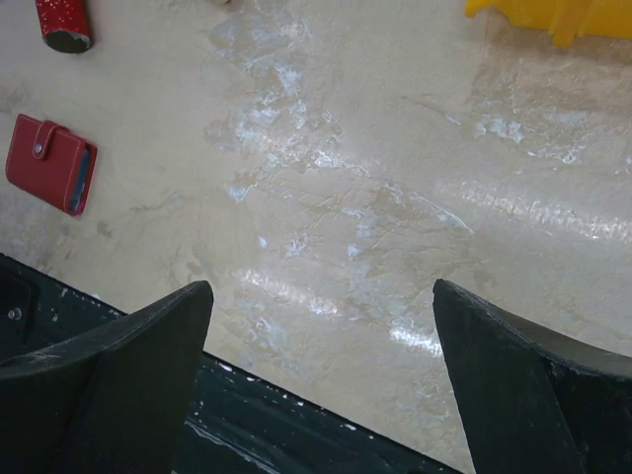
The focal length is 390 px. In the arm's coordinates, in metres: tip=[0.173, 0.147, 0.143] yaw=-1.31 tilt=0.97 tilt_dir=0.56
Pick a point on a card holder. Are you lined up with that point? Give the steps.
Card holder: pixel (49, 163)
Where the gripper would land, going straight down: (397, 273)
Offset right in the image: about -0.341 m
Offset up in the image: about 0.103 m
Image right, in the arm's axes = (cos(yaw), sin(yaw)) = (cos(-1.31), sin(-1.31)) = (0.258, -0.966)
Image up, in the arm's axes = (-sin(yaw), cos(yaw)) = (0.966, 0.258)
Move = offset right * image right + offset up * image up = -0.341 * (0.258, -0.966) + 0.103 * (0.966, 0.258) = (0.012, 0.356) m
Target = tip + move = (0.173, 0.147) + (0.012, 0.356) = (0.185, 0.503) m
Length of the move = sqrt(0.012^2 + 0.356^2) = 0.356 m
Lined up (within 0.02 m)? 0.356 >= 0.02, so no
